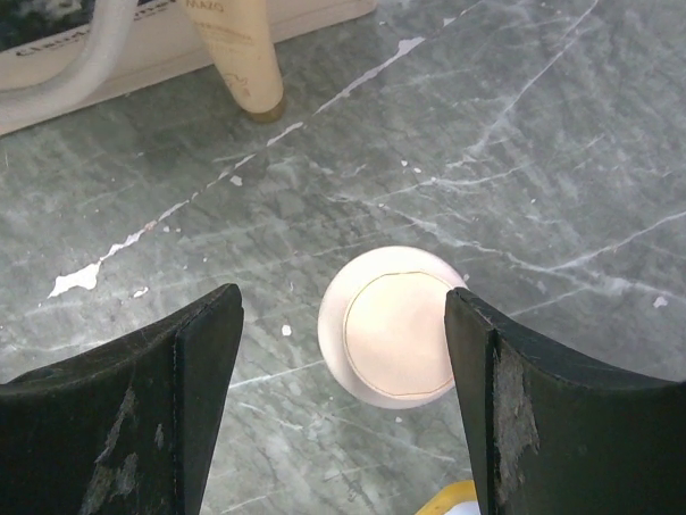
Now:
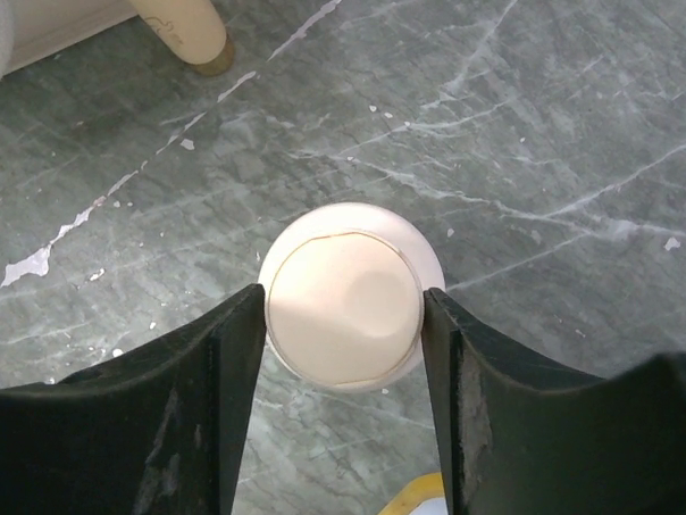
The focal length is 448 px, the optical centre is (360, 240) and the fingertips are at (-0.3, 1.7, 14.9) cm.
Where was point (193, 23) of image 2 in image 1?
[261, 80]
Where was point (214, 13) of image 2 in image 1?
[277, 71]
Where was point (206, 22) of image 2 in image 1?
[271, 79]
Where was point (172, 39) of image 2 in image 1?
[241, 91]
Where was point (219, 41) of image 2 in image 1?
[278, 95]
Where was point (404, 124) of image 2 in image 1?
[431, 179]
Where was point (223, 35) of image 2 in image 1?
[281, 90]
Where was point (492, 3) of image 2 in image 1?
[512, 83]
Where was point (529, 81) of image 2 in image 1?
[541, 151]
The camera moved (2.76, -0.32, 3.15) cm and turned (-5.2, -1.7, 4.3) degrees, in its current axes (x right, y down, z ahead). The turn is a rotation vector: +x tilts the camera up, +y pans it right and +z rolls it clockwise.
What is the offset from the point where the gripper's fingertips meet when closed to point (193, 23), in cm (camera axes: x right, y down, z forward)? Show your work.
Same point in image 1: (261, 80)
Lens distortion: small
With the camera's turn undone = (261, 80) rotated by (5.2, 1.7, -4.3) degrees = (258, 42)
Parallax in x = 258 − 193 = 65 px
Pixels from centre = 258 − 360 = -102 px
Depth = (focal length × move right − pixels from centre × move ahead) ÷ parallax = (448 × 2.76 − (-102) × 3.15) ÷ 65 = (1236.48 − (-321.3)) ÷ 65 = 1557.78 ÷ 65 = 24.0 cm
Right of the camera ≈ -9.1 cm
Down from the camera ≈ -11.7 cm
Offset = (right, down, depth) − fingertips = (-9.1, -11.7, 24.0) − (-0.3, 1.7, 14.9) = (-8.8, -13.4, 9.1) cm
Between the fingers? no
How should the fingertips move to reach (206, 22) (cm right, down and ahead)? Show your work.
Same point in image 1: (271, 79)
Lens distortion: small
With the camera's turn undone = (271, 79) rotated by (5.2, 1.7, -4.3) degrees = (268, 40)
Parallax in x = 268 − 206 = 62 px
Pixels from centre = 268 − 360 = -92 px
Depth = (focal length × move right − pixels from centre × move ahead) ÷ parallax = (448 × 2.76 − (-92) × 3.15) ÷ 62 = (1236.48 − (-289.8)) ÷ 62 = 1526.28 ÷ 62 = 24.6 cm
Right of the camera = (x − centre x) × depth ÷ focal length = (206 − 360) × 24.6 ÷ 448 = -8.5 cm
Down from the camera = (y − centre y) × depth ÷ focal length = (22 − 240) × 24.6 ÷ 448 = -12.0 cm
Offset = (right, down, depth) − fingertips = (-8.5, -12.0, 24.6) − (-0.3, 1.7, 14.9) = (-8.2, -13.7, 9.7) cm
Between the fingers? no
